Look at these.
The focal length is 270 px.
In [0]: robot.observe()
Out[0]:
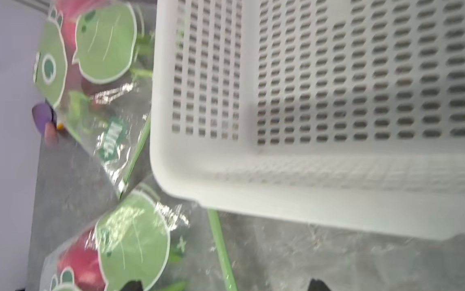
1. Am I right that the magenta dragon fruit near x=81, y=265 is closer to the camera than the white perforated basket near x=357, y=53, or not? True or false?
False.
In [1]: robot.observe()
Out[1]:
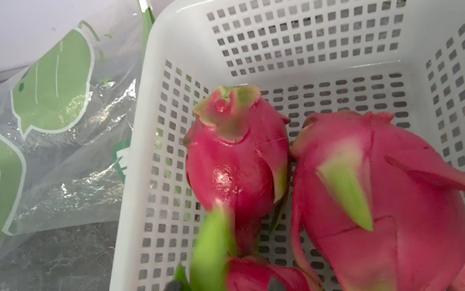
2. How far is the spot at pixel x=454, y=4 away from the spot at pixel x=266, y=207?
7.6 inches.
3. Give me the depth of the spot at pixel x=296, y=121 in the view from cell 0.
10.5 inches.
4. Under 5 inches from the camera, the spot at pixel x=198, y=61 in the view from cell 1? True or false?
False.
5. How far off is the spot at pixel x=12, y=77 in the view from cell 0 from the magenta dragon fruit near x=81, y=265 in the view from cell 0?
23.7 inches.
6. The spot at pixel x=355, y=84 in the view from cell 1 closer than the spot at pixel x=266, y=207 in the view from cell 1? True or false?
False.
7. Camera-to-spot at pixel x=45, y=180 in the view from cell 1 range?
10.4 inches.
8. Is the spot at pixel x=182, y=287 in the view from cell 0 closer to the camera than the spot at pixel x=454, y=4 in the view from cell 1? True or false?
False.
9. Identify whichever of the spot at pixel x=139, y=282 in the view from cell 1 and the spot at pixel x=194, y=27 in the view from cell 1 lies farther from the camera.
The spot at pixel x=194, y=27 in the view from cell 1.
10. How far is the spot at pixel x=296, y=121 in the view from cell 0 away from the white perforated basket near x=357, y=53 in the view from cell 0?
2.9 inches.
